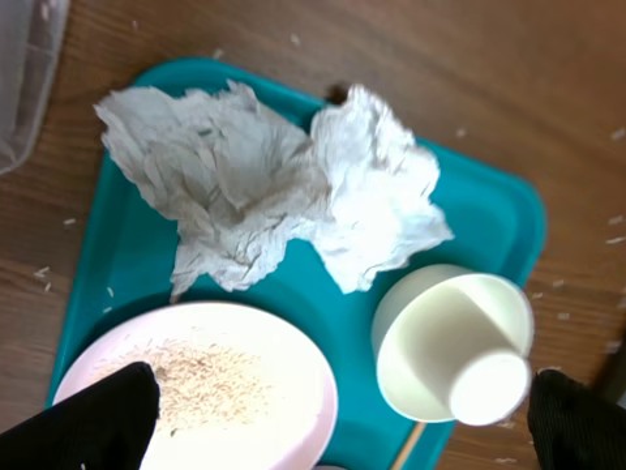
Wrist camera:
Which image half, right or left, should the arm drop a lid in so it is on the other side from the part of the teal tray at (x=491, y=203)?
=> left
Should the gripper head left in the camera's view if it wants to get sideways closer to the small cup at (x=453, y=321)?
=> no
